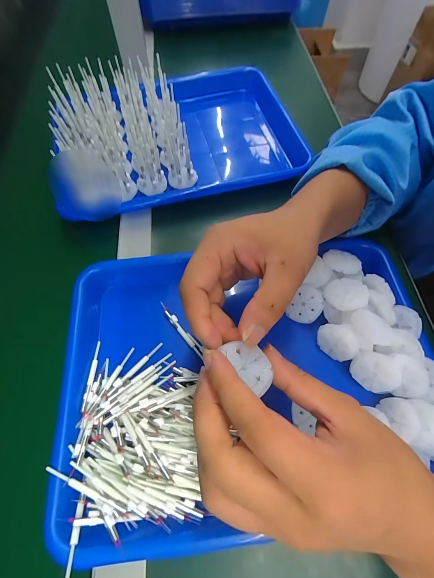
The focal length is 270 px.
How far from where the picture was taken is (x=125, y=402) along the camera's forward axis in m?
0.23

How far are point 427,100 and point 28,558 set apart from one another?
3.264 ft

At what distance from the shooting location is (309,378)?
0.556 ft

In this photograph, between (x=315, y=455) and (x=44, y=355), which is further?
(x=44, y=355)

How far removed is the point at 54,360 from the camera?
0.78m

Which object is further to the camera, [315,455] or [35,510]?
[35,510]

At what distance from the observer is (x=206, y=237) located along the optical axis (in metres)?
0.19

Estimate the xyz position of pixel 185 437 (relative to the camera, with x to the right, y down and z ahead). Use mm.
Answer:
(-27, 128, 226)

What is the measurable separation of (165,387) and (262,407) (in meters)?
0.14

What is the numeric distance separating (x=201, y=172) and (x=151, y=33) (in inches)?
15.85

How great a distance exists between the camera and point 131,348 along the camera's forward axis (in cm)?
26.9

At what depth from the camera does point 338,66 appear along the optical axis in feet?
3.60

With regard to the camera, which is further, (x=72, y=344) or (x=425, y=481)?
(x=72, y=344)

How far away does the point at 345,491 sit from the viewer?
0.12 m

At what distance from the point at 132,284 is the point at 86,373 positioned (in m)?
0.10

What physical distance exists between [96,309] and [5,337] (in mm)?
615

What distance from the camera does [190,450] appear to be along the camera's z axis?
21.5 centimetres

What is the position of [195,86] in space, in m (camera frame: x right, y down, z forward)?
(-0.034, -0.319, 0.449)

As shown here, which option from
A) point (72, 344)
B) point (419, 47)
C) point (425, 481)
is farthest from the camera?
point (419, 47)

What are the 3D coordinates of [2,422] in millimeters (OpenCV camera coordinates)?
(-530, 332, 653)

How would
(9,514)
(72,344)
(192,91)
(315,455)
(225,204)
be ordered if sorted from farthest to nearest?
(9,514) > (192,91) > (225,204) > (72,344) > (315,455)

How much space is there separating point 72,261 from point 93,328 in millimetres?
543

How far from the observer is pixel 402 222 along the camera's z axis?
1.051 feet
